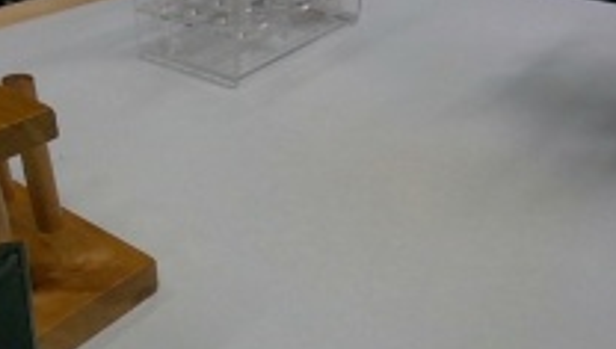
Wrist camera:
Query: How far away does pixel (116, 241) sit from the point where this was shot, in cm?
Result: Approx. 23.8 cm
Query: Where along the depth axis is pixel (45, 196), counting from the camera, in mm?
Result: Approx. 235 mm
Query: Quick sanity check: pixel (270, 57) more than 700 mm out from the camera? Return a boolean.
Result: False
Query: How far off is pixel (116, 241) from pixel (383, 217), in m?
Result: Approx. 0.116 m
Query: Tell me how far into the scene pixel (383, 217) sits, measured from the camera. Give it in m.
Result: Approx. 0.286 m
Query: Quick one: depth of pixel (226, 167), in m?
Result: Approx. 0.317 m
